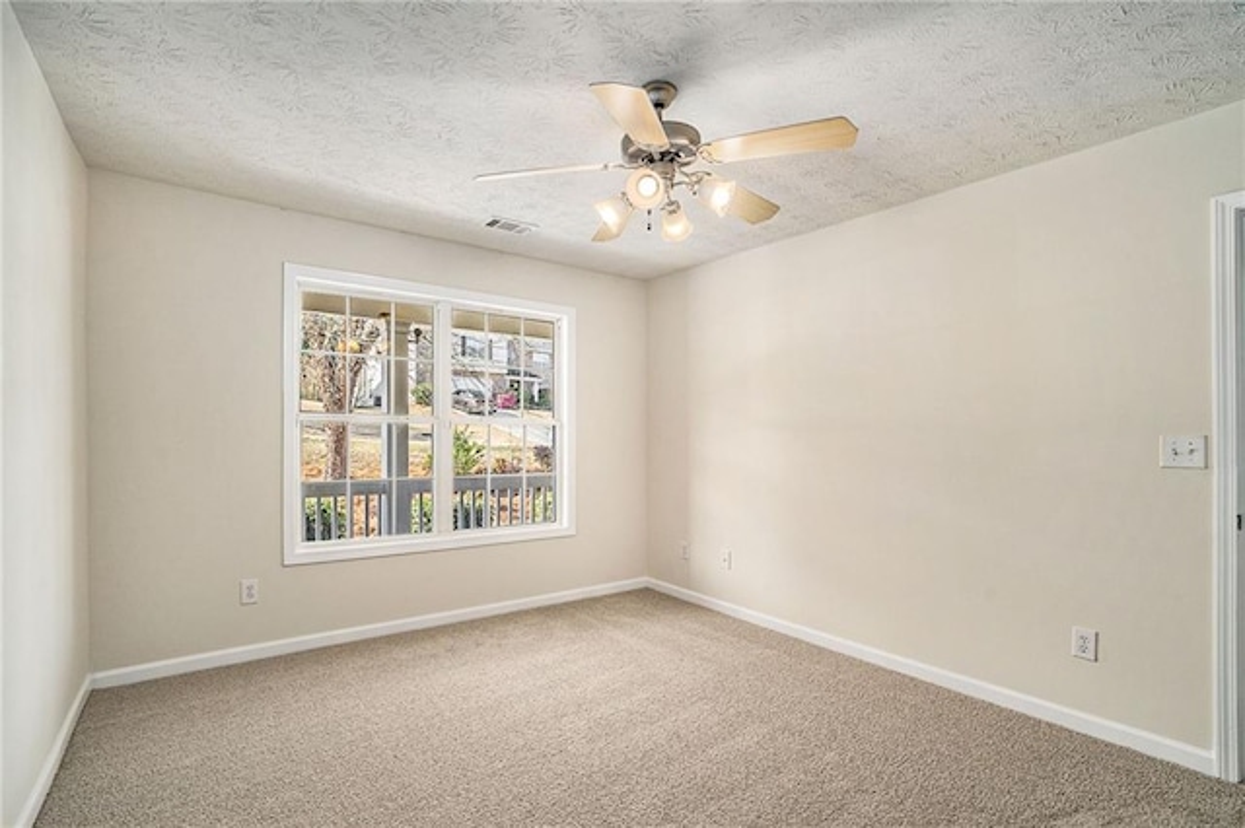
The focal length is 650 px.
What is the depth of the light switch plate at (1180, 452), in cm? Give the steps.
Edge pixels: (1159, 452), (1207, 452)
Real size ~ 18.7 cm
Size in pixels = 1207 - 1159 = 48 px
Distance from the camera = focal length * real size / size in pixels = 650 * 18.7 / 48 = 253.2 cm
